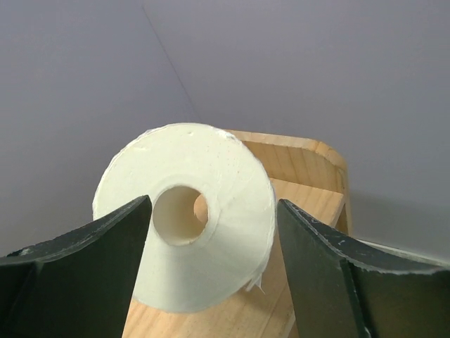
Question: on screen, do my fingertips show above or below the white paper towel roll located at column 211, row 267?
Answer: In the image, the fingertips are above the white paper towel roll located at column 211, row 267.

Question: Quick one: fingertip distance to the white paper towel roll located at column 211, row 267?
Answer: Something like 3.8 cm.

